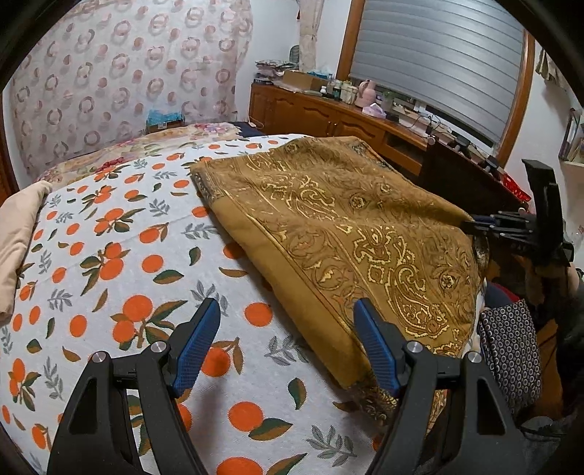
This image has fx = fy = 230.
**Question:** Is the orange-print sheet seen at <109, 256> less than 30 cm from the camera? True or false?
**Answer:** true

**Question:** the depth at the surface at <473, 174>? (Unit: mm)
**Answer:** 526 mm from the camera.

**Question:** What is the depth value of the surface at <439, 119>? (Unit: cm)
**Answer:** Somewhere near 110.1 cm.

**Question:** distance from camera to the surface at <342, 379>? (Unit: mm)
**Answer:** About 124 mm from the camera.

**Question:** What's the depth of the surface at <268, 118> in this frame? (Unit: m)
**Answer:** 1.824 m.

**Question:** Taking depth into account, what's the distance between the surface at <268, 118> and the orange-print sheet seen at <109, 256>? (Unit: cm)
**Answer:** About 202.8 cm, straight-line.

